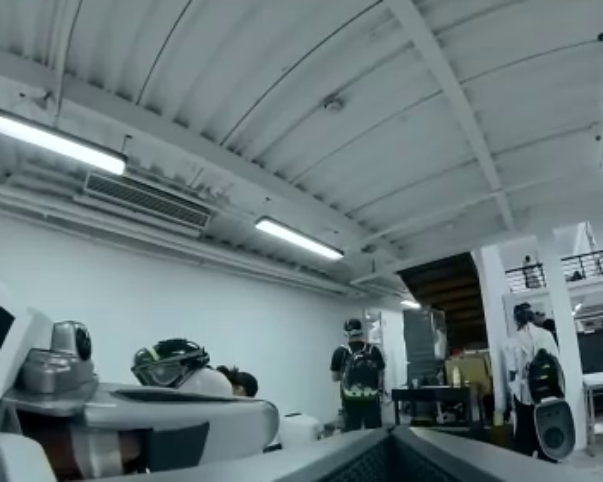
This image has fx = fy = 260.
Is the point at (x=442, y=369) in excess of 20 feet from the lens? no
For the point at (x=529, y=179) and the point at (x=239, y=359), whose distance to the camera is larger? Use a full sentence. Of the point at (x=529, y=179) and the point at (x=239, y=359), the one farther from the camera is the point at (x=239, y=359).
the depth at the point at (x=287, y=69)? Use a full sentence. From the lens, the point at (x=287, y=69) is about 5.2 feet away.
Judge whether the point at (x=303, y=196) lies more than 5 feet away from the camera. yes
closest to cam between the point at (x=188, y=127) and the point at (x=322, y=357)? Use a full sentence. Between the point at (x=188, y=127) and the point at (x=322, y=357), the one that comes first in depth is the point at (x=188, y=127).
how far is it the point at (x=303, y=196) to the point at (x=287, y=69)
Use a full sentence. In the real scene, the point at (x=303, y=196) and the point at (x=287, y=69) are separated by 4.0 feet, point to point.
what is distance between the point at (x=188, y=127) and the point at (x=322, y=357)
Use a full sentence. The point at (x=322, y=357) lies at a distance from the point at (x=188, y=127) of about 11.4 feet.
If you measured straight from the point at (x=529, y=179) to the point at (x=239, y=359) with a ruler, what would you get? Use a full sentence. distance from the point at (x=529, y=179) to the point at (x=239, y=359) is roughly 12.8 feet
